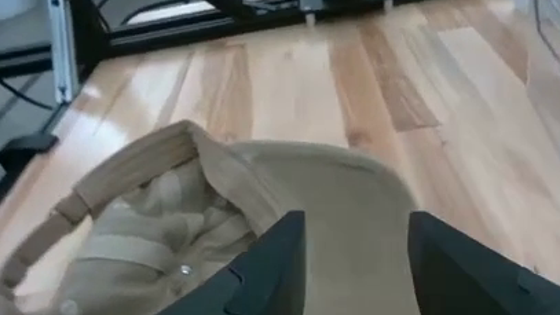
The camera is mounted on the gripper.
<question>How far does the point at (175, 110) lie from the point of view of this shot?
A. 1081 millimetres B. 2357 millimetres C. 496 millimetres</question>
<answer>C. 496 millimetres</answer>
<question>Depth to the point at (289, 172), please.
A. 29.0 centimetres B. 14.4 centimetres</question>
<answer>A. 29.0 centimetres</answer>
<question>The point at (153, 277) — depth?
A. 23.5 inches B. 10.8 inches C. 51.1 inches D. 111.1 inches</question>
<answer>B. 10.8 inches</answer>
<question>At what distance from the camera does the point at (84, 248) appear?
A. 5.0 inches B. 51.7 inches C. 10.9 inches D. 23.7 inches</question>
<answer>C. 10.9 inches</answer>
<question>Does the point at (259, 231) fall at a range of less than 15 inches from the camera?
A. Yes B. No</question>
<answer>A. Yes</answer>
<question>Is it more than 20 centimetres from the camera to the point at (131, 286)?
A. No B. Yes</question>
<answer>B. Yes</answer>
